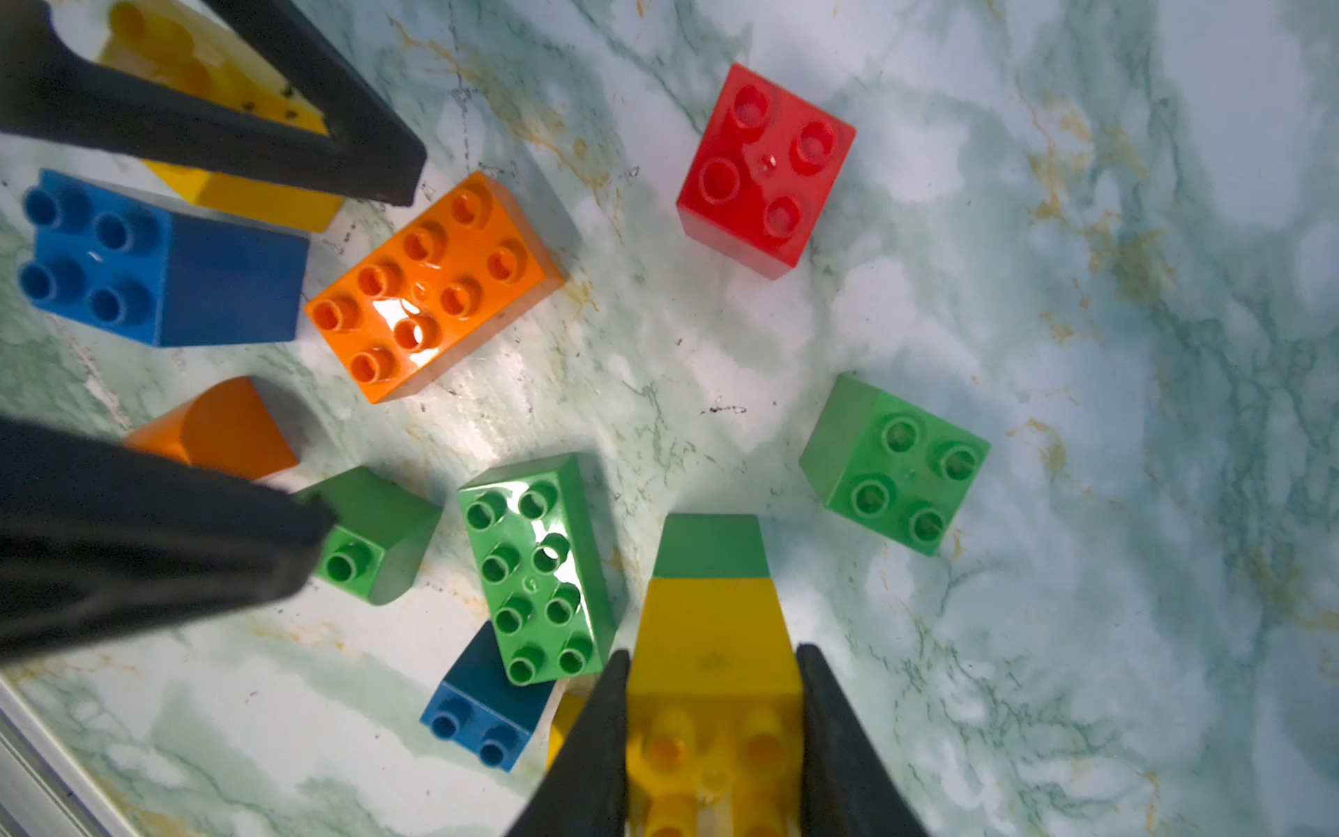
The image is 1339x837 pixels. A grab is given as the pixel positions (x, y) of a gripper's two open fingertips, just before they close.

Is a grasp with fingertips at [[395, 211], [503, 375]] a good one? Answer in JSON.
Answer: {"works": true}

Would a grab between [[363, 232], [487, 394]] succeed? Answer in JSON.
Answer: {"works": true}

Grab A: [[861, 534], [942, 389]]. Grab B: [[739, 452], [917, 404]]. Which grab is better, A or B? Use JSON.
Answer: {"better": "A", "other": "finger_hits_object"}

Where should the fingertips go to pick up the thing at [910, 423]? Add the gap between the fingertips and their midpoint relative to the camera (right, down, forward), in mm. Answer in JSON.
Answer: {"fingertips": [[833, 529], [907, 363]], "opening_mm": 53, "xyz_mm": [54, 11, 144]}

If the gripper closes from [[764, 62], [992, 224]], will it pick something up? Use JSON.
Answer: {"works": false, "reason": "slips"}

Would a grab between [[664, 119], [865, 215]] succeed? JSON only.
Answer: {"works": true}

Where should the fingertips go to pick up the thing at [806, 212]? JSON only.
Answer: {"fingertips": [[667, 151], [837, 243]]}

